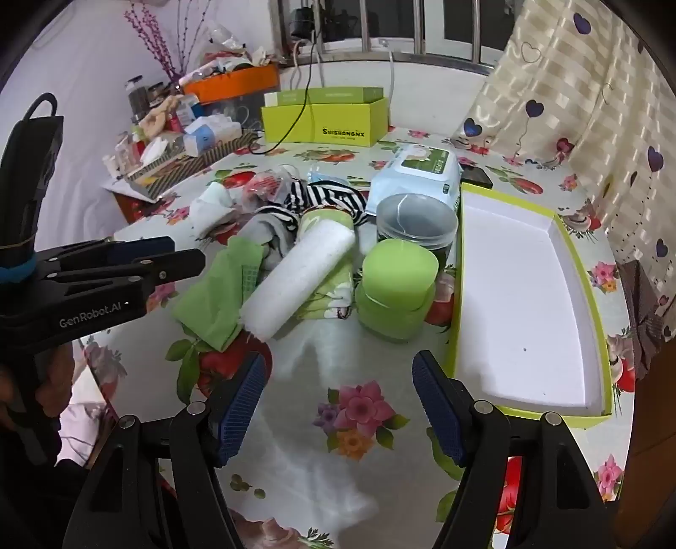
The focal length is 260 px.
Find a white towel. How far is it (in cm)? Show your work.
Pixel: (311, 260)
Endpoints: (248, 330), (343, 225)
Size in the image = √((343 − 248)² + (330 − 225)²) = 142 px
True size ≈ 9.9 cm
Depth = focal length × true size ÷ size in the image = 260 × 9.9 ÷ 142 = 18.1 cm
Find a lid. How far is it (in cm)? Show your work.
Pixel: (397, 271)
Endpoints: (365, 257), (428, 289)
Size in the image = √((428 − 365)² + (289 − 257)²) = 71 px
True size ≈ 4.6 cm
Depth = focal length × true size ÷ size in the image = 260 × 4.6 ÷ 71 = 16.8 cm
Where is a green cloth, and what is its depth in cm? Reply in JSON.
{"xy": [207, 309], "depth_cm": 21.7}
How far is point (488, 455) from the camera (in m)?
0.049
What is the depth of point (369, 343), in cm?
19.5
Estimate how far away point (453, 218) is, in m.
0.198
